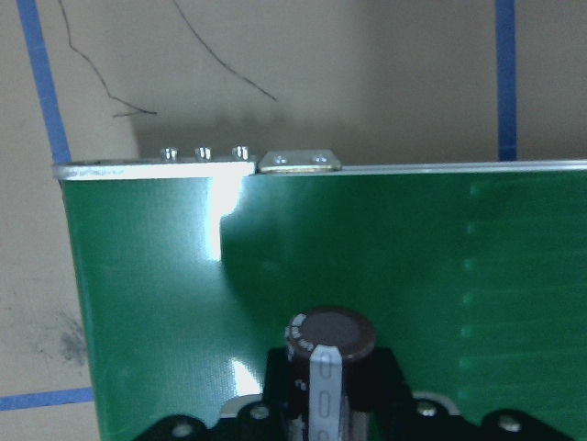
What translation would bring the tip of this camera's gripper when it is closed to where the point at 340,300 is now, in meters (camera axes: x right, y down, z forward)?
(0.006, -0.024, 0.018)

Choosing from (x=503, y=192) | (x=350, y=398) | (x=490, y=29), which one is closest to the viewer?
(x=350, y=398)

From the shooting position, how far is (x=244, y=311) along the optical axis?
7.05 inches

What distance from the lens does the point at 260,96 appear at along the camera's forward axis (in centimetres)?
22.8

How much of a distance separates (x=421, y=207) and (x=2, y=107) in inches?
8.89

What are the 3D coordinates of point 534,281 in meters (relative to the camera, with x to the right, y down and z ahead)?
(0.099, 0.026, 0.176)

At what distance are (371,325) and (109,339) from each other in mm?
113

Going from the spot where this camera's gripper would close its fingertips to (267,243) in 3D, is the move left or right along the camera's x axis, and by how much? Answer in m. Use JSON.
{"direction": "left", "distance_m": 0.024}

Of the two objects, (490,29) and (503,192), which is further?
(490,29)

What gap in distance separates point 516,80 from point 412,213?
114mm

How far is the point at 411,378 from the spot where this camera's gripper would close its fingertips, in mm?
47

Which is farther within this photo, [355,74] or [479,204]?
[355,74]

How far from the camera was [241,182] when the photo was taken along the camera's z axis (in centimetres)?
16.6

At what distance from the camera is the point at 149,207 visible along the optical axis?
0.554ft

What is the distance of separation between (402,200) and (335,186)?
0.027 metres

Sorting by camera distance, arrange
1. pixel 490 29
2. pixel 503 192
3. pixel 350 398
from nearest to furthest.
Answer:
pixel 350 398 → pixel 503 192 → pixel 490 29

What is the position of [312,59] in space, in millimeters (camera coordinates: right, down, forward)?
(8, -84, 223)

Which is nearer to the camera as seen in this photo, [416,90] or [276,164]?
[276,164]

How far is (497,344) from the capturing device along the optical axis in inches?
7.17

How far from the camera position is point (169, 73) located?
226 millimetres

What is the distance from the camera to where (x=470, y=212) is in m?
0.170

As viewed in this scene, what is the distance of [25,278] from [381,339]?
0.210 meters

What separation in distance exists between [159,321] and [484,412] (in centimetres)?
14.9

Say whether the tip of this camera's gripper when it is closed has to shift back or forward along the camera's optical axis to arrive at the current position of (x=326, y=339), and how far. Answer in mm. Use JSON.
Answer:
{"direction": "back", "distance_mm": 23}

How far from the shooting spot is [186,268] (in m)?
0.175

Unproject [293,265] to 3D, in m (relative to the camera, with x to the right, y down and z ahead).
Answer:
(-0.002, 0.019, 0.175)

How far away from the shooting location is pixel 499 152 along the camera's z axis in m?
0.232
